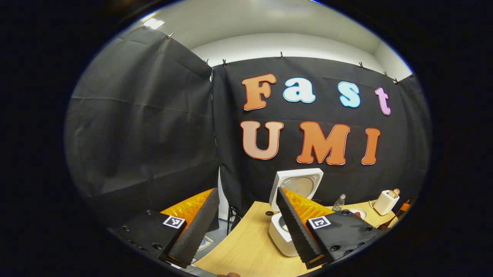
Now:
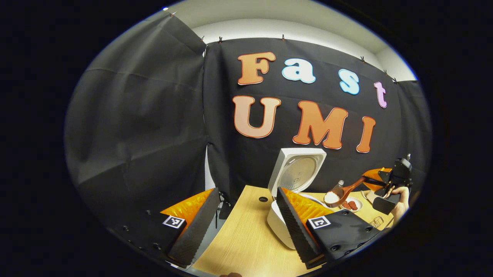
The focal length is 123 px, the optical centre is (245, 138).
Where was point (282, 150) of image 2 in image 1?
[277, 173]
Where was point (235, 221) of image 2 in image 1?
[240, 231]
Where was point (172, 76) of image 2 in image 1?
[184, 106]
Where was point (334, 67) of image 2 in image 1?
[333, 81]
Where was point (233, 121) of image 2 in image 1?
[242, 145]
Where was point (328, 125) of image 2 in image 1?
[330, 143]
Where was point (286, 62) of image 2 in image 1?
[286, 83]
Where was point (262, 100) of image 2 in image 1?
[267, 124]
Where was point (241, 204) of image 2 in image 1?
[248, 217]
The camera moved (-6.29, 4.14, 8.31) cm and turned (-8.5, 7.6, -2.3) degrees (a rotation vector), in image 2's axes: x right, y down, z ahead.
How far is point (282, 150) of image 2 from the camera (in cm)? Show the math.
Match in image 1: (277, 173)
Lens distortion: too large to triangulate
Depth ≈ 38.8 cm
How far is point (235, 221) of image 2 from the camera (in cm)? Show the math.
Match in image 1: (240, 231)
Lens distortion: too large to triangulate
Depth ≈ 44.3 cm
